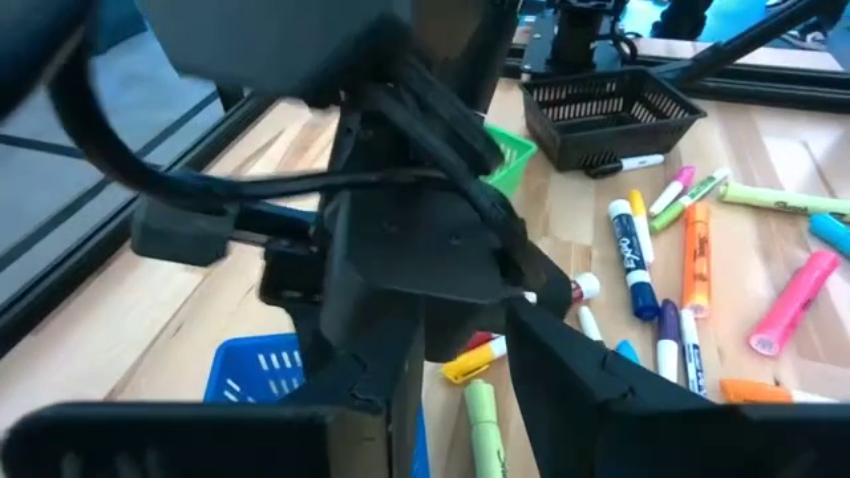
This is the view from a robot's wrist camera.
- If pixel rows were numbered from the bottom of the photo upward, which of the blue marker at (644, 300) or the green marker at (671, 213) would sit on a higher-numbered row?
- The green marker.
- If the photo is rotated 90 degrees clockwise, which ends up farther right: the blue marker at (644, 300) or the green marker at (671, 213)?
- The green marker.
- Which side edge of the image is the yellow-capped marker at (635, 198) not close to, right or left?
- Left.
